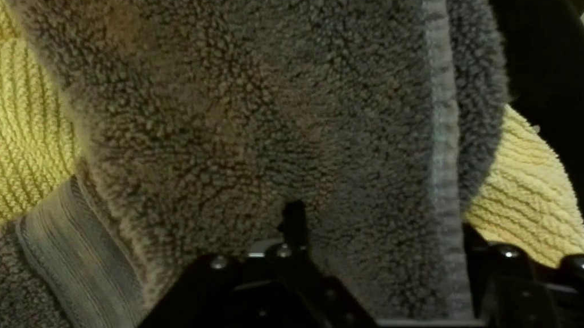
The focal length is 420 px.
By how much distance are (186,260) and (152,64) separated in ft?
0.244

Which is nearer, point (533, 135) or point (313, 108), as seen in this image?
point (313, 108)

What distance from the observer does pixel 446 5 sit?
0.139 metres

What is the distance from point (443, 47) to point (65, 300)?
17.6 centimetres

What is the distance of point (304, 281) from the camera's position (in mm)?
103

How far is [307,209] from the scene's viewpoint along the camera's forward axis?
159mm

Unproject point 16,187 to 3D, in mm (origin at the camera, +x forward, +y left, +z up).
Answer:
(201, 131, -11)

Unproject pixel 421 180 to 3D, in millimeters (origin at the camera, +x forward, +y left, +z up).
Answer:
(146, -46, -6)

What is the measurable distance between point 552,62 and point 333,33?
0.451 feet

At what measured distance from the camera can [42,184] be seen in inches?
7.93

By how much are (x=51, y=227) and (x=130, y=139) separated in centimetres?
6.3

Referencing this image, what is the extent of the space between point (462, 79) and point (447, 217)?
0.048 metres

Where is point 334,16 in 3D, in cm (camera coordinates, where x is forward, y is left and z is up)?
(14.5, -1.5, 5.1)

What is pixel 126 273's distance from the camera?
16.8 cm

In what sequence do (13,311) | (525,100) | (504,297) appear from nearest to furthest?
(504,297), (13,311), (525,100)

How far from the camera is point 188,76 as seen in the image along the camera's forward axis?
0.518 feet

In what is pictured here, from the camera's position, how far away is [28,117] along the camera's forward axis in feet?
0.633

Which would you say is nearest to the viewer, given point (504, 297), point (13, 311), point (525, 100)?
point (504, 297)

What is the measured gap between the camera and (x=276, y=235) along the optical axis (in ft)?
0.510

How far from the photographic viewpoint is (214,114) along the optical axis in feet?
0.516

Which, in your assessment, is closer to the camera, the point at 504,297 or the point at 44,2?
the point at 504,297

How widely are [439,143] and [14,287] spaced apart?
17.9 cm

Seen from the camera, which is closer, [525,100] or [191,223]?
[191,223]
